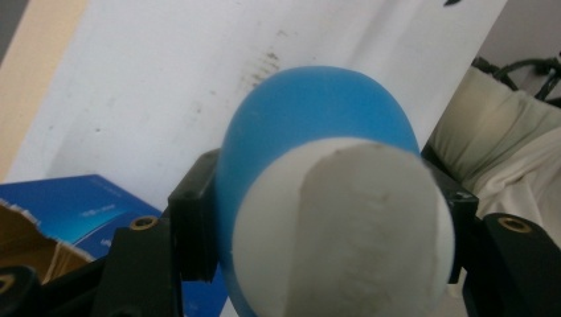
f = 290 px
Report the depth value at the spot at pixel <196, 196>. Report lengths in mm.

78 millimetres

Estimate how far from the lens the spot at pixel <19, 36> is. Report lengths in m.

0.421 metres

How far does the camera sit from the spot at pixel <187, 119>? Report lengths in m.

0.397 metres

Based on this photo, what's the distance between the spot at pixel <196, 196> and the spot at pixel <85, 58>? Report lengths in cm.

43.4 centimetres

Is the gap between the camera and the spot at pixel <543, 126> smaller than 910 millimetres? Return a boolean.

true

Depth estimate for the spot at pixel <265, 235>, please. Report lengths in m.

0.062 metres

